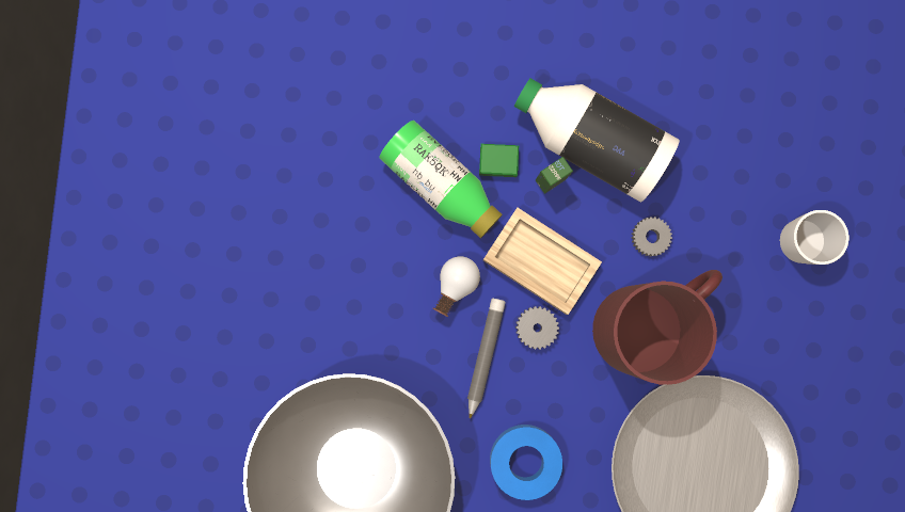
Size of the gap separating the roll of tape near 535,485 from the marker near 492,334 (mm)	32 mm
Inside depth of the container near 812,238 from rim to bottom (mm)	39 mm
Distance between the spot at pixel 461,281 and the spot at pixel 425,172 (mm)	104 mm
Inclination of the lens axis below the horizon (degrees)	86 deg
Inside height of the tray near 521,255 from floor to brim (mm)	9 mm
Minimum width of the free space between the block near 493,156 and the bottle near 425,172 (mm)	8 mm
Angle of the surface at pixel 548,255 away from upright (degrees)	90 deg
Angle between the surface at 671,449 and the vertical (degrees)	90 deg
